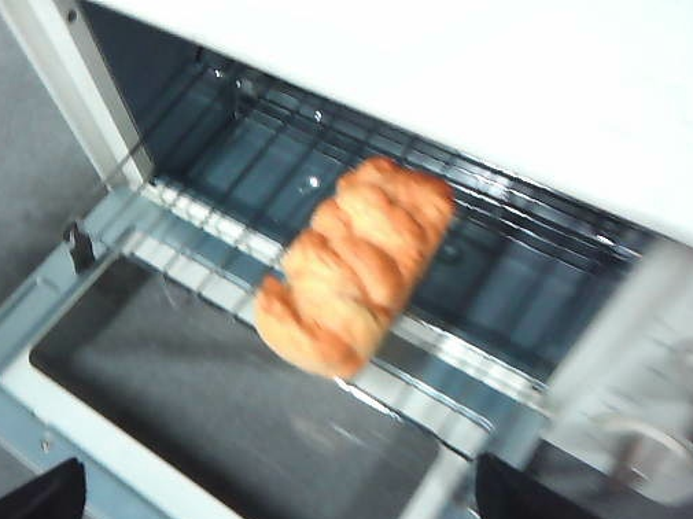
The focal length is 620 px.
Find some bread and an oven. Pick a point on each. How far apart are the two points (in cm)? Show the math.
Bread: at (353, 267), depth ≈ 26.1 cm
Oven: at (303, 501), depth ≈ 34.0 cm
Gap across the image ≈ 12.3 cm
Depth gap = 34.0 − 26.1 = 7.9 cm
Straight-line distance = √(gap across the image² + depth gap²) = √(12.3² + 7.9²) = 14.6 cm
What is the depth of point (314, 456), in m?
0.350
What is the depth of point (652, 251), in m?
0.173
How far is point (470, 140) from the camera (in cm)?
17.7
